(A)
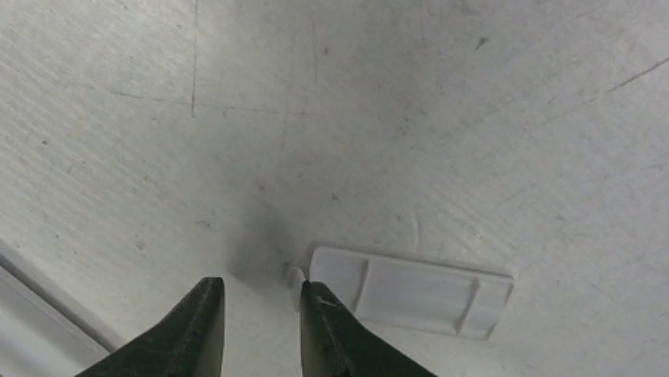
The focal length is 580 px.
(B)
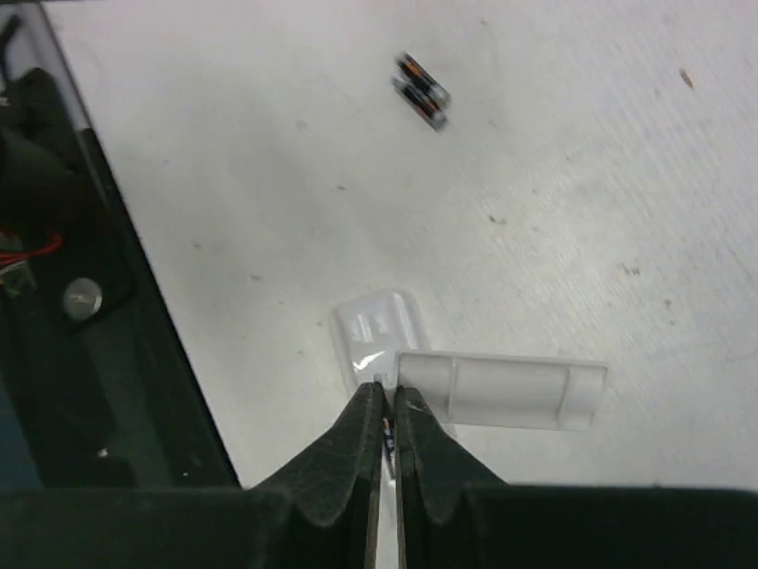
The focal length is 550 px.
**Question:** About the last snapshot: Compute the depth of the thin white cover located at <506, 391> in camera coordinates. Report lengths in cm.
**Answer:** 14 cm.

